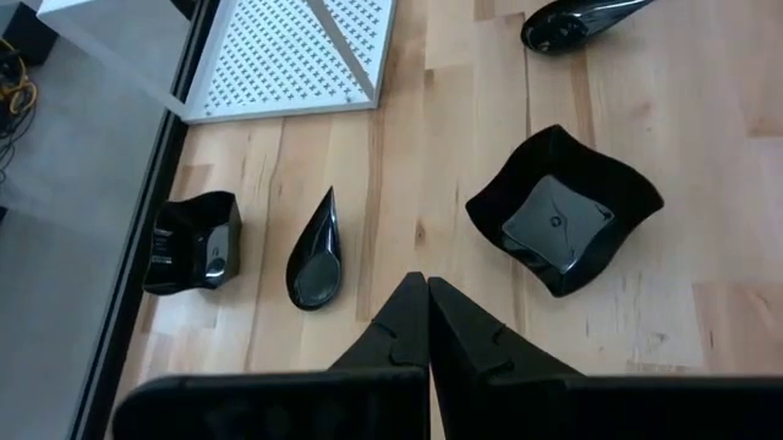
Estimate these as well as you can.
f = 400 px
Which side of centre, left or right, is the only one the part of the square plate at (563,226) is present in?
Right.
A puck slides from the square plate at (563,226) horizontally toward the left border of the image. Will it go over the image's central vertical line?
Yes.
